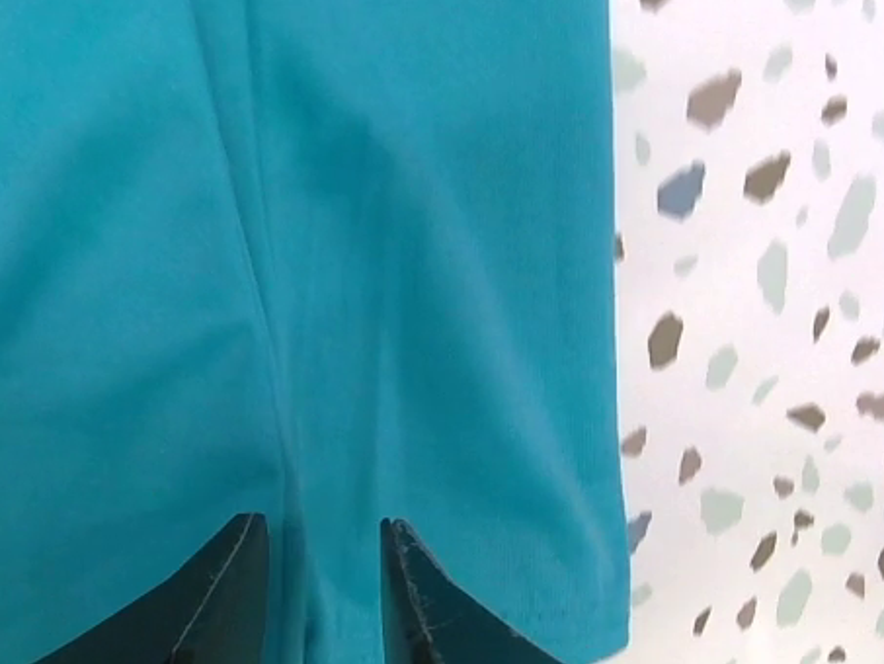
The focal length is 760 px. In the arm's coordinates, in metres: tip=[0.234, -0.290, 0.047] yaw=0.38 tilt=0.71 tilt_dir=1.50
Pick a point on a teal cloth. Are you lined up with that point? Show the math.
Teal cloth: at (137, 237)
Where the gripper would land if it went straight down: (281, 483)
Offset right in the picture ≈ -0.029 m
Offset up in the picture ≈ 0.055 m
Picture right, in the arm's axes = (cos(yaw), sin(yaw)) = (cos(0.38), sin(0.38)) = (0.929, 0.371)
Picture up, in the arm's axes = (-sin(yaw), cos(yaw)) = (-0.371, 0.929)
Move = offset right × picture right + offset up × picture up = -0.029 × (0.929, 0.371) + 0.055 × (-0.371, 0.929) = (-0.047, 0.040) m
Target = tip + move = (0.234, -0.290) + (-0.047, 0.040) = (0.187, -0.250) m
Distance to move = √((-0.047)² + 0.040²) = 0.062 m
Lined up (within 0.02 m)? 0.062 ≥ 0.02, so no
